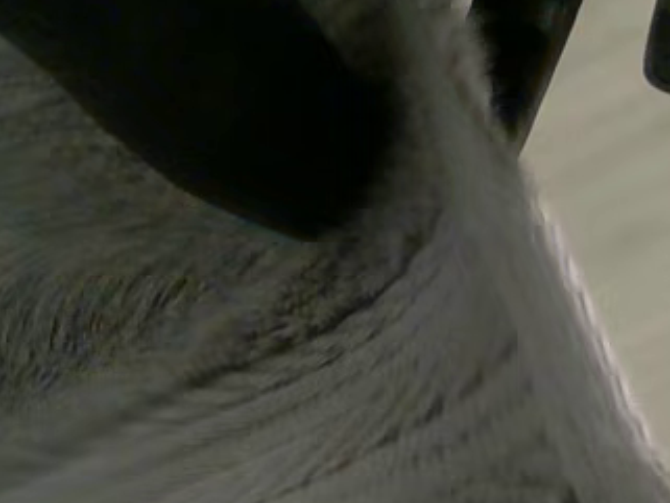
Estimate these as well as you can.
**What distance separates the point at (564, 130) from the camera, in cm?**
The camera is 54.3 cm from the point at (564, 130).

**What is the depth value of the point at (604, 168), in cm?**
Roughly 53.0 cm from the viewpoint.

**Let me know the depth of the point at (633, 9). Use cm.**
The camera is 53.7 cm from the point at (633, 9).

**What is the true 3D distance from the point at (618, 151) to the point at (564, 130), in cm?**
Looks like 3.9 cm.

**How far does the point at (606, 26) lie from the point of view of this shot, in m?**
The depth is 0.542 m.

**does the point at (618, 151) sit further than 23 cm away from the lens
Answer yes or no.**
Yes

